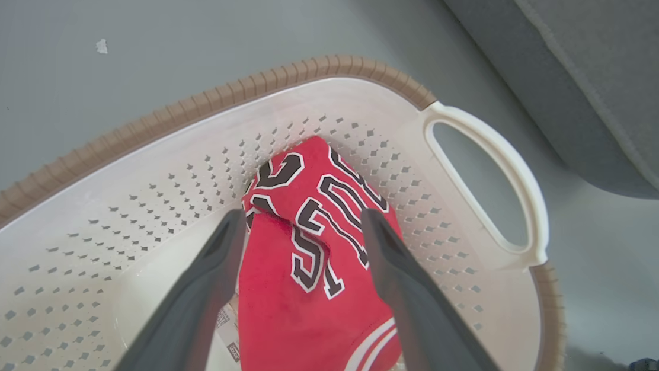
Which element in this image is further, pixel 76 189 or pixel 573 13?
pixel 573 13

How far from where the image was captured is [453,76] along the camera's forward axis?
40.7cm

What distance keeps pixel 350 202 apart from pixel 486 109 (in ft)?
1.023

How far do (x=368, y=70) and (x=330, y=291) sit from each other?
0.429 ft

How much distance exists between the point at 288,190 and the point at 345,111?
6.6cm

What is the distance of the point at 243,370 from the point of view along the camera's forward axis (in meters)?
0.193

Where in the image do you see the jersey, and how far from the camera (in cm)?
(310,291), 17.8 cm

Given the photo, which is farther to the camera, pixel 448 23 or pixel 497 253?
pixel 448 23

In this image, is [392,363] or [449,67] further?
[449,67]

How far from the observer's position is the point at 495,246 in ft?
0.622

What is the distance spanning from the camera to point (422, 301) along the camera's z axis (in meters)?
0.070

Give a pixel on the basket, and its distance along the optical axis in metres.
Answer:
(168, 114), 0.122 metres

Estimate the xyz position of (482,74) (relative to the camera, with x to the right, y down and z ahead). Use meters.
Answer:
(0.221, -0.161, 0.423)

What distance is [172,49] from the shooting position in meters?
0.301

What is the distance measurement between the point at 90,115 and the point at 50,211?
0.199m

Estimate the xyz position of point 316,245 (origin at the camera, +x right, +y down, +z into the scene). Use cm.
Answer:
(-0.8, 3.7, 18.0)

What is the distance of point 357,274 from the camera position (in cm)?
17.9

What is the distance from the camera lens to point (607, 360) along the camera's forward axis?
0.371 meters

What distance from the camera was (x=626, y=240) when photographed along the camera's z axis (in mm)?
438
